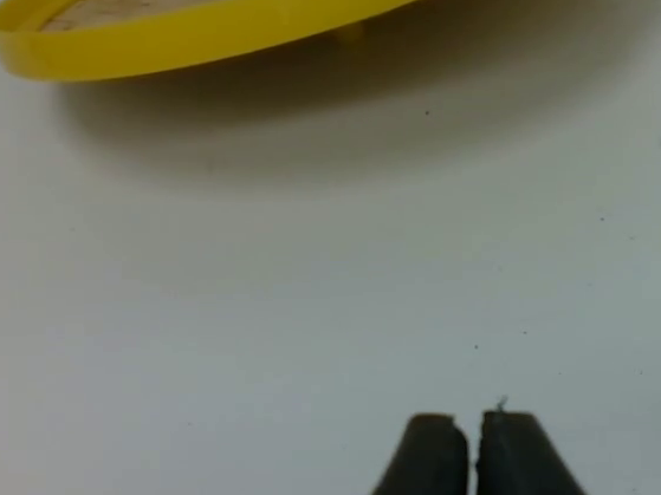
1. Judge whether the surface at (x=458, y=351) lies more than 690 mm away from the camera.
nope
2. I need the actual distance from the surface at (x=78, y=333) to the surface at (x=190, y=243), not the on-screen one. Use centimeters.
Around 4.7 cm.
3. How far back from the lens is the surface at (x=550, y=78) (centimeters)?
Somewhere near 39.6 cm.
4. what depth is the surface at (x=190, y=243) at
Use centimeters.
Approximately 37.0 cm.
